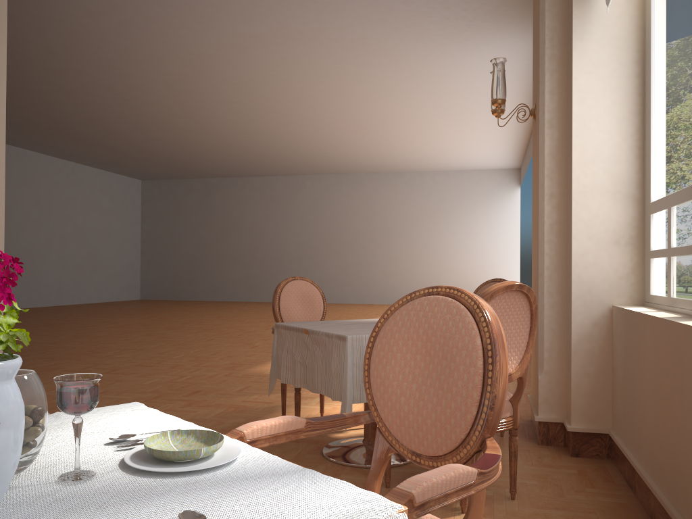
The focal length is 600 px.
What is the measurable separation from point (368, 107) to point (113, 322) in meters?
6.22

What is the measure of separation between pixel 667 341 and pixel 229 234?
58.9ft

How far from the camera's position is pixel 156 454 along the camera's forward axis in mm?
851

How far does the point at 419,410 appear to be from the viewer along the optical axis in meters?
1.34

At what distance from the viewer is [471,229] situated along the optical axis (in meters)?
17.6

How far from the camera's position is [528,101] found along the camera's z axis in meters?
10.6

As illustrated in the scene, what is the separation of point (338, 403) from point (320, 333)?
1654 millimetres

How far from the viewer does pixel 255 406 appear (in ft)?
14.0

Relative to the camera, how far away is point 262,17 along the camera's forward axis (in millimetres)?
7153

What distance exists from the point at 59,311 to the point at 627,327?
45.7 feet

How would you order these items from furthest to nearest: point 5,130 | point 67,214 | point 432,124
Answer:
point 67,214
point 432,124
point 5,130

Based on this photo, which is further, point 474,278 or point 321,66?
point 474,278

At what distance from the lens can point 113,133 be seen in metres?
13.3

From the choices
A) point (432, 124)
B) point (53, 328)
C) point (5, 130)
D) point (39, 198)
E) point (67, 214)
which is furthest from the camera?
point (67, 214)

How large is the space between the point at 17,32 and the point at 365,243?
11882 mm

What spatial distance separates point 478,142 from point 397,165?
3539 mm

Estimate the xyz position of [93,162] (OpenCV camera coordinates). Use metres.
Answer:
(-7.10, -2.93, 16.85)

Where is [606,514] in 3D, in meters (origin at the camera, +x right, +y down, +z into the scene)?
(1.04, 0.99, 2.39)

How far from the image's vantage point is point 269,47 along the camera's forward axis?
8.12 m

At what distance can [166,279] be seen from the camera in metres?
19.9

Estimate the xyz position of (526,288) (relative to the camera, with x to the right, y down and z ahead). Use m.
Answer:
(0.72, 0.09, 2.40)

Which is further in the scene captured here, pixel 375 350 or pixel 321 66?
pixel 321 66

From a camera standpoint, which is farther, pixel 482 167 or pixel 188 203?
pixel 188 203
